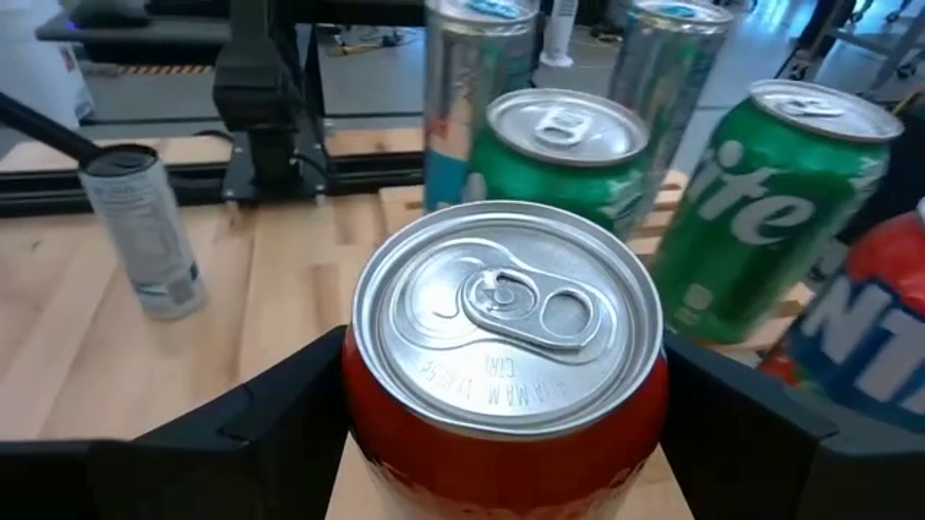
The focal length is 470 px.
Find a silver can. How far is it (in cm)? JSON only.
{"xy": [675, 28], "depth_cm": 24.6}
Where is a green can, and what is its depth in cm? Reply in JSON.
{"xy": [791, 168], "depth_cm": 18.4}
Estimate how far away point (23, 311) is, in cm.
44.5
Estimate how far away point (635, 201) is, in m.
0.157
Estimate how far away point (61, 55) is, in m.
2.262
